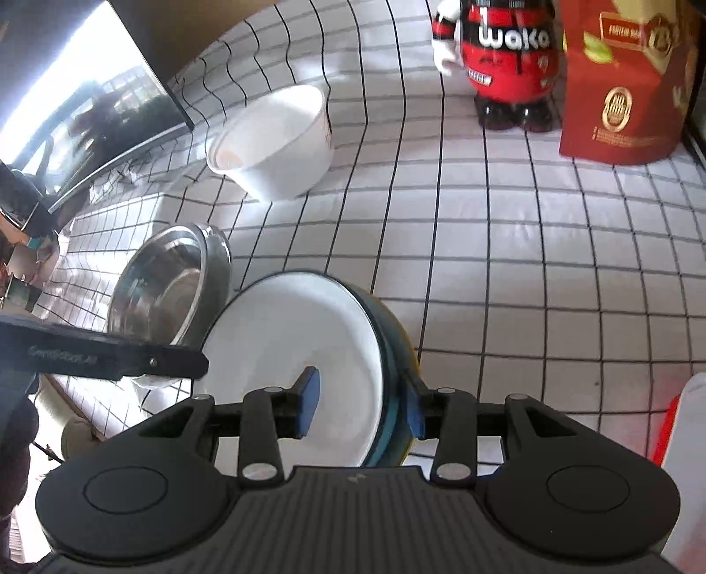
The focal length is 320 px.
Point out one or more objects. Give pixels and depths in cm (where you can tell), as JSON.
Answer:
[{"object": "white bowl", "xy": [278, 141]}, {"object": "steel bowl", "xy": [172, 287], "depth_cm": 34.4}, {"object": "dark screen", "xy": [88, 111]}, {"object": "red snack bag", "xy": [627, 84]}]

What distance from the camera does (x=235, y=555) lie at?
0.117 ft

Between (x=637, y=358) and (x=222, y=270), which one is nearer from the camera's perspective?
(x=637, y=358)

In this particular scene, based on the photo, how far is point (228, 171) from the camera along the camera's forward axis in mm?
290

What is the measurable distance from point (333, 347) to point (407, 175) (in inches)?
8.90

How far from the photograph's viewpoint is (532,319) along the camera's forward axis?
0.222m

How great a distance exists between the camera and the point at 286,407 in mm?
95

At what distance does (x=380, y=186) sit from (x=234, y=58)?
0.995ft

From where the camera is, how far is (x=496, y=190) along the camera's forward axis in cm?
27.5

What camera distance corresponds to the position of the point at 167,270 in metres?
0.342

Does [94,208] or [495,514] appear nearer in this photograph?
[495,514]

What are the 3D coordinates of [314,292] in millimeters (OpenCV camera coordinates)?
(-20, -2, 157)

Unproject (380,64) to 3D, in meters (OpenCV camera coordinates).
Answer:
(0.029, -0.282, 0.329)

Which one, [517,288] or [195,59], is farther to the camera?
[195,59]

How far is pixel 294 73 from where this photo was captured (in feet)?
1.150

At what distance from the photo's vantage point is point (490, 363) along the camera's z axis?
222 millimetres

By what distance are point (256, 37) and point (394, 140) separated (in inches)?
10.21

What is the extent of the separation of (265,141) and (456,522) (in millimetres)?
433
